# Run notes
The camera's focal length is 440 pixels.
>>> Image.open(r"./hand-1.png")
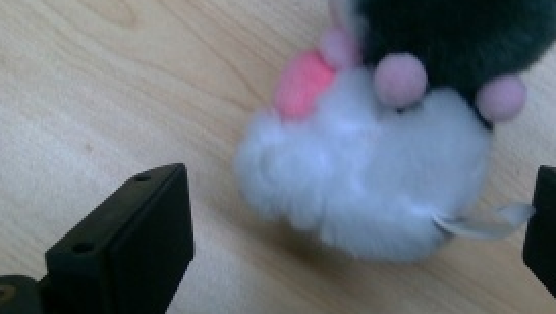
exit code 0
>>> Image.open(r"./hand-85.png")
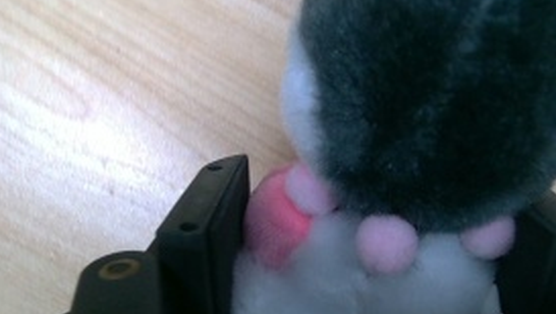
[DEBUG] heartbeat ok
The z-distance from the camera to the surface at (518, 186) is 3 inches.
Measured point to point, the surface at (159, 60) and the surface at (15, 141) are 2 inches apart.
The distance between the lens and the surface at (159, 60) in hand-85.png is 5 inches.
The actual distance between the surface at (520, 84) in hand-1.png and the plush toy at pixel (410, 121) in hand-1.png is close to 1 inch.
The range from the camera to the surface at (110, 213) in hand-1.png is 3 inches.
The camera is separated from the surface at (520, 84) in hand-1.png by 3 inches.
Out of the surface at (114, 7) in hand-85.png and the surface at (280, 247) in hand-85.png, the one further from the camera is the surface at (114, 7) in hand-85.png.
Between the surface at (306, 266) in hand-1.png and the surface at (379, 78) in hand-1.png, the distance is 3 inches.
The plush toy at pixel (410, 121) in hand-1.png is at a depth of 3 inches.
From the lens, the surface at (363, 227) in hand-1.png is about 4 inches away.
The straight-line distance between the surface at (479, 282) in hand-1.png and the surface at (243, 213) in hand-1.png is 3 inches.
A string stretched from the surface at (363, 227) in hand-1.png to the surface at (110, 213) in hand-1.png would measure 2 inches.
